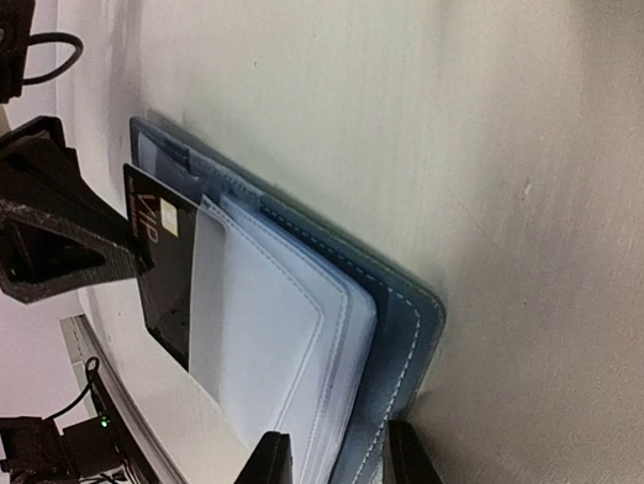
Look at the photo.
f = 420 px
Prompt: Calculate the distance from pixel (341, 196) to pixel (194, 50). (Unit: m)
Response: ~0.083 m

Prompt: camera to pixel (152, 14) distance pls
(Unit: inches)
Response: ~6.2 in

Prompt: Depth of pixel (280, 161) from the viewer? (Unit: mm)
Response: ~108 mm

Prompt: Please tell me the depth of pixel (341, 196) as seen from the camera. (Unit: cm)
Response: ~9.4 cm

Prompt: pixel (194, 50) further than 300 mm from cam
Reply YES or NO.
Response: NO

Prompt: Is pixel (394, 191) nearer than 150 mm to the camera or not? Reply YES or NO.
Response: YES

